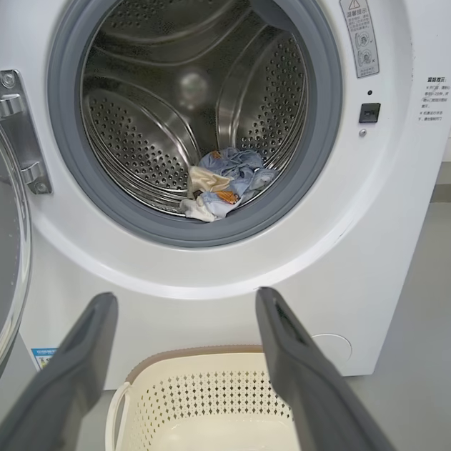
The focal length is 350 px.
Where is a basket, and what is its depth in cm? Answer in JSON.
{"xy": [205, 444], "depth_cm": 53.8}
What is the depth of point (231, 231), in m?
0.469
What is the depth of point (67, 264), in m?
0.462
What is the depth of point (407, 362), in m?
0.638
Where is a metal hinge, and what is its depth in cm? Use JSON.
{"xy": [8, 106], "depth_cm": 35.1}
